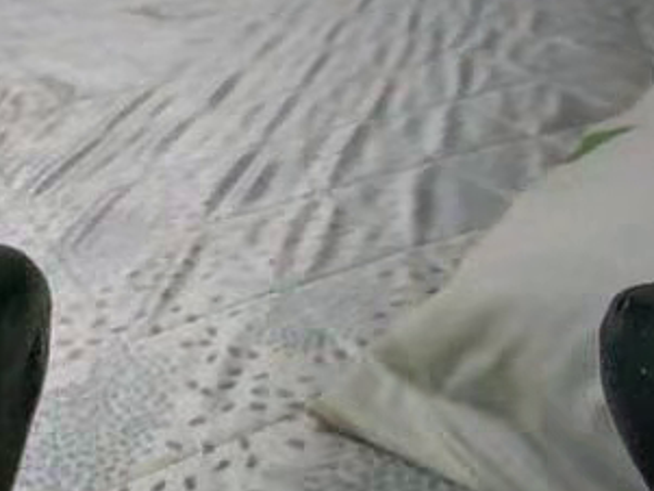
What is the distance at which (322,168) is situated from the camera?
2.199 feet

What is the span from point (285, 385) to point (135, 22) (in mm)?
707

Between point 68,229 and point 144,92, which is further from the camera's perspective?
point 144,92

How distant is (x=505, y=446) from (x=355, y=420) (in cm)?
7.5

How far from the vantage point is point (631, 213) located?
0.352m

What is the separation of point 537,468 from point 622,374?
279 millimetres

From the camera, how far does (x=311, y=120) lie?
0.752m

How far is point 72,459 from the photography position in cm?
40.2

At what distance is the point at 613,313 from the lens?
0.106m

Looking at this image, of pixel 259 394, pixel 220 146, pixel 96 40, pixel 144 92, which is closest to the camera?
pixel 259 394

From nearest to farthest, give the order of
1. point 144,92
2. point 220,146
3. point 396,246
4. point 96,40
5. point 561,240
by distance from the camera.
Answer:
point 561,240 < point 396,246 < point 220,146 < point 144,92 < point 96,40

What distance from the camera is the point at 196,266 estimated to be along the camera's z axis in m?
0.550

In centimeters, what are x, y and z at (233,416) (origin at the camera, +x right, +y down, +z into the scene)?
(-4.6, 8.3, 42.8)

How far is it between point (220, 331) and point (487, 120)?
353mm

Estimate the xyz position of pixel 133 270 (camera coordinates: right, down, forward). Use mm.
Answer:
(-122, 16, 549)

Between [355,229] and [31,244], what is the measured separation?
217 mm

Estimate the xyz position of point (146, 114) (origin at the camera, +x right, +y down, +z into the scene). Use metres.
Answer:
(-0.162, -0.117, 0.781)

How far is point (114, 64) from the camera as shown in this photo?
2.976 feet

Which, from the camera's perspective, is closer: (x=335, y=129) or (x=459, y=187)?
(x=459, y=187)

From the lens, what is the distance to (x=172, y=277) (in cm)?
54.0

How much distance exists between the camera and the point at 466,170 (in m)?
0.662

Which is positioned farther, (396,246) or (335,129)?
(335,129)
